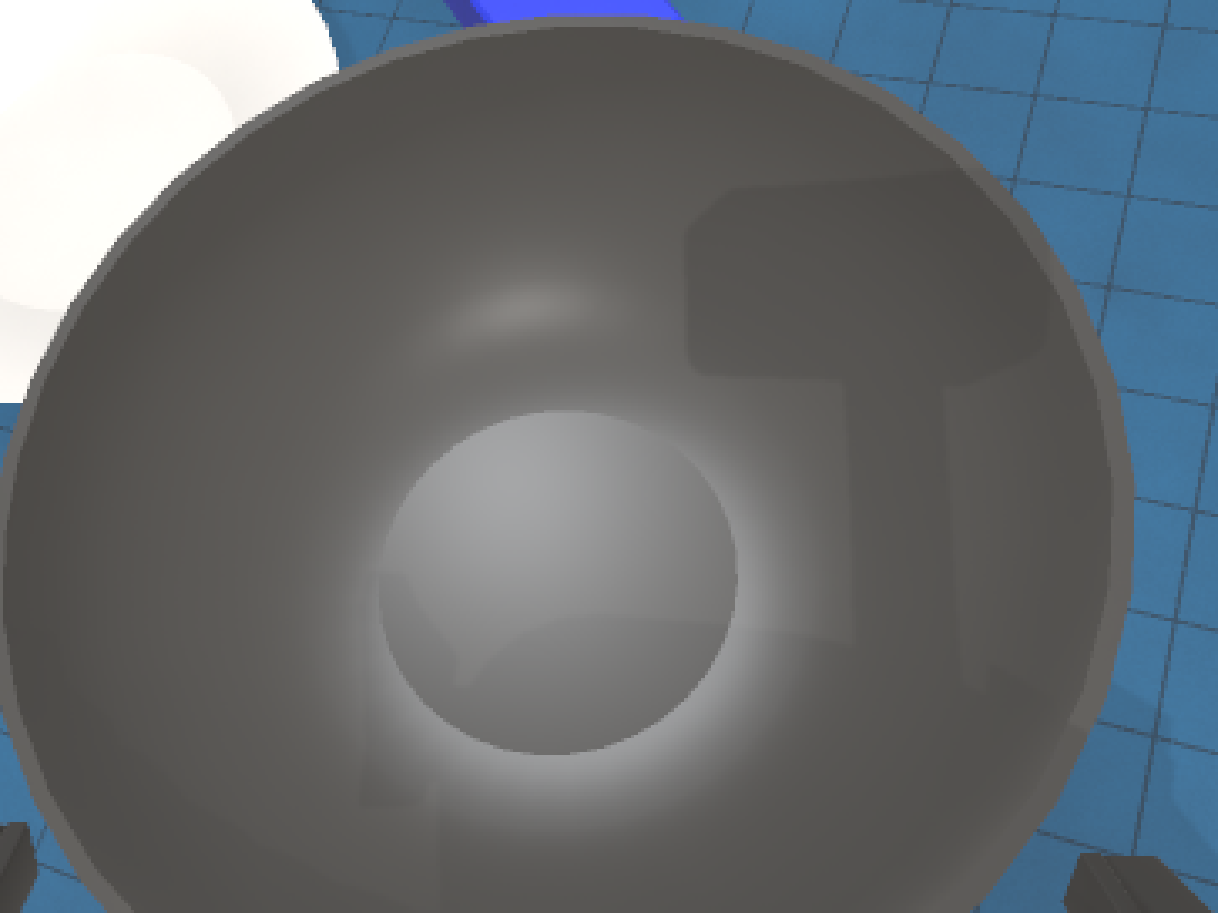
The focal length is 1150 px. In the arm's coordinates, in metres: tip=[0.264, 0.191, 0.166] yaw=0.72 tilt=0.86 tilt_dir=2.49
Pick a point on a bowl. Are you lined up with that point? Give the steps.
Bowl: pixel (562, 555)
Going straight down, the gripper lands at: (625, 901)
Offset right in the picture ≈ -0.014 m
Offset up in the picture ≈ 0.069 m
Picture right, in the arm's axes = (cos(yaw), sin(yaw)) = (cos(0.72), sin(0.72)) = (0.752, 0.659)
Picture up, in the arm's axes = (-sin(yaw), cos(yaw)) = (-0.659, 0.752)
Move = offset right * picture right + offset up * picture up = -0.014 * (0.752, 0.659) + 0.069 * (-0.659, 0.752) = (-0.056, 0.043) m
New position = tip + move = (0.264, 0.191) + (-0.056, 0.043) = (0.208, 0.234) m
Distance to move = sqrt((-0.056)^2 + 0.043^2) = 0.071 m
Lined up (within 0.02 m)? 0.071 >= 0.02, so no
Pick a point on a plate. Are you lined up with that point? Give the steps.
Plate: pixel (45, 142)
Going straight down, the gripper lands at: (625, 901)
Offset right in the picture ≈ -0.154 m
Offset up in the picture ≈ 0.193 m
Picture right, in the arm's axes = (cos(yaw), sin(yaw)) = (cos(0.72), sin(0.72)) = (0.752, 0.659)
Picture up, in the arm's axes = (-sin(yaw), cos(yaw)) = (-0.659, 0.752)
Move = offset right * picture right + offset up * picture up = -0.154 * (0.752, 0.659) + 0.193 * (-0.659, 0.752) = (-0.243, 0.044) m
New position = tip + move = (0.264, 0.191) + (-0.243, 0.044) = (0.021, 0.235) m
Distance to move = sqrt((-0.243)^2 + 0.044^2) = 0.247 m
Lined up (within 0.02 m)? 0.247 >= 0.02, so no
